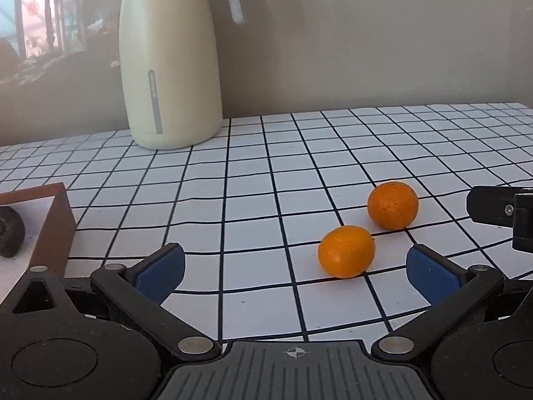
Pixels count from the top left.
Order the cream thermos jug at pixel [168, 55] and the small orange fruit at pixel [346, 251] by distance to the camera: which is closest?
the small orange fruit
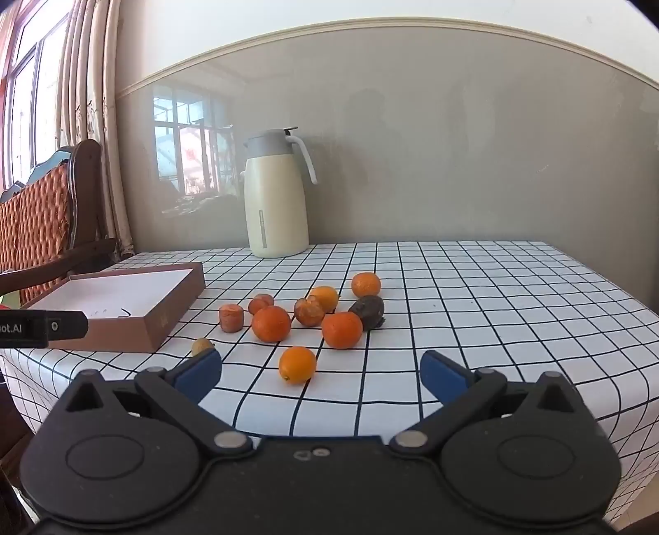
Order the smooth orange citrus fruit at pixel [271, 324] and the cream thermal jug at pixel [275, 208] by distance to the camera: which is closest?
the smooth orange citrus fruit
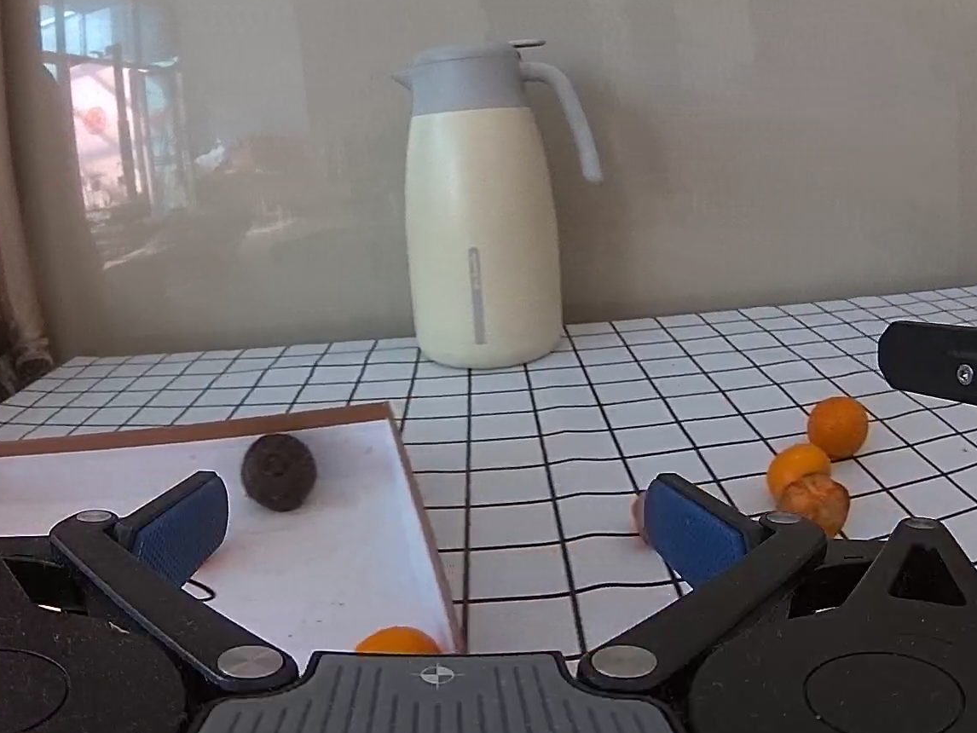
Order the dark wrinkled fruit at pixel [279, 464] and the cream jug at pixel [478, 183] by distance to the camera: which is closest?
the dark wrinkled fruit
